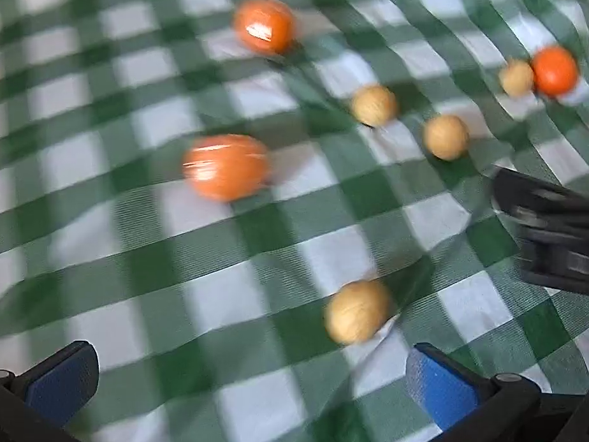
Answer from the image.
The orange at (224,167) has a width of 44 mm.
